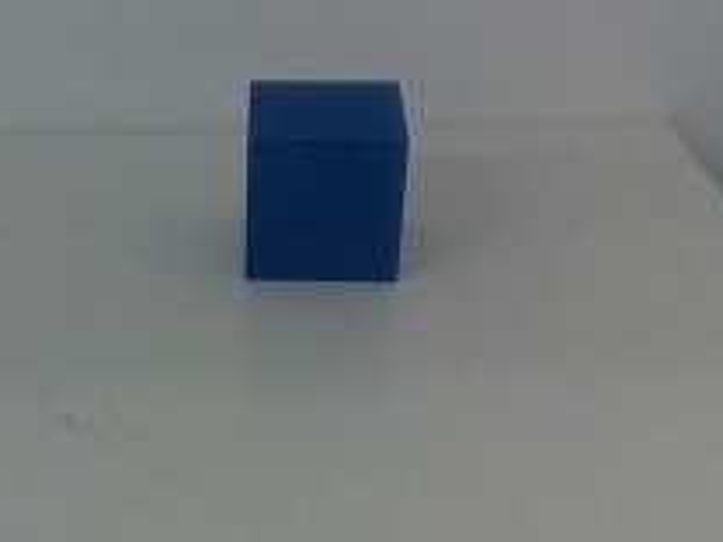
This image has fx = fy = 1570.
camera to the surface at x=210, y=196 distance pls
59.0 cm

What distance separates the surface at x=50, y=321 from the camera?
49.3 cm

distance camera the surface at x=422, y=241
56.2 cm

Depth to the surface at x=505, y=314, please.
51.2 cm

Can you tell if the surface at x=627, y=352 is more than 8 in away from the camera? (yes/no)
yes

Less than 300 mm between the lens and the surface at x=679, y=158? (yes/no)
no

